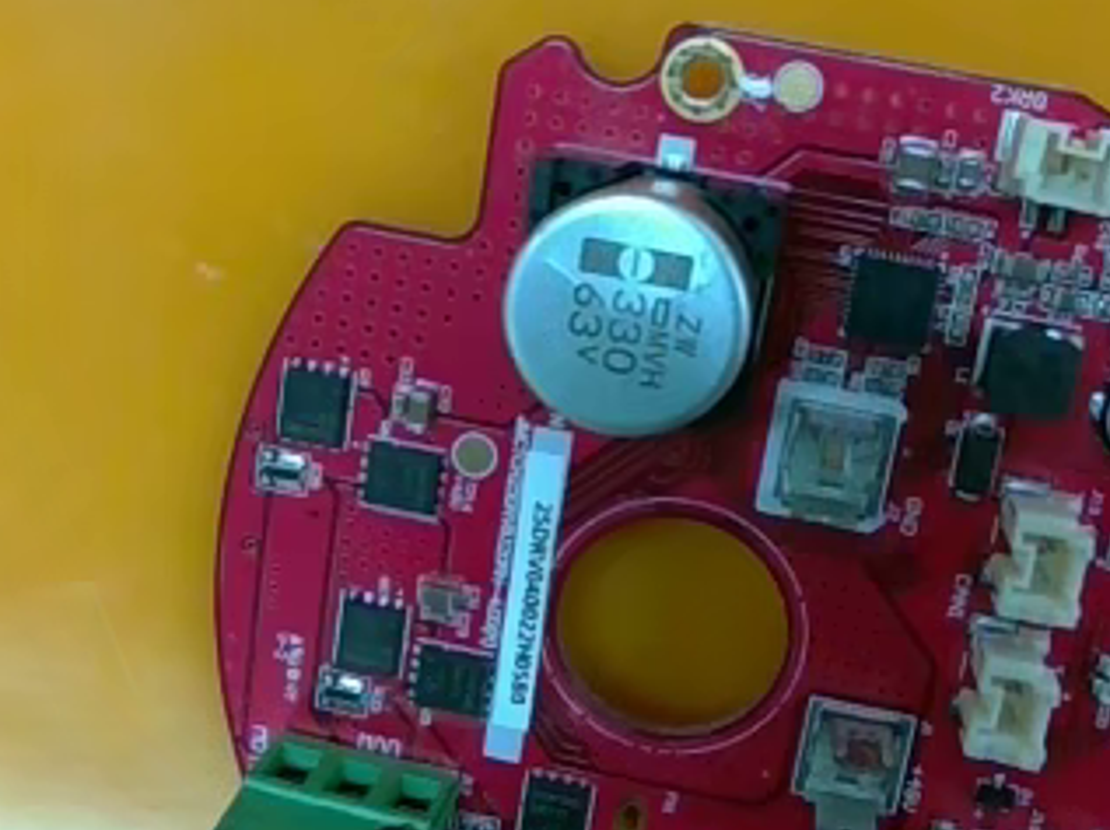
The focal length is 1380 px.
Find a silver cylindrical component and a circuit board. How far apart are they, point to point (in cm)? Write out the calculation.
Silver cylindrical component: pixel (639, 306), depth ≈ 9.1 cm
Circuit board: pixel (1080, 656), depth ≈ 11.0 cm
Gap across the image ≈ 4.4 cm
Depth gap = 11.0 − 9.1 = 1.9 cm
Total distance = √(gap across the image² + depth gap²) = √(4.4² + 1.9²) = 4.8 cm
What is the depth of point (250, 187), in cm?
10.6
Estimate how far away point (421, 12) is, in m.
0.105
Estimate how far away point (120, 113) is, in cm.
10.4
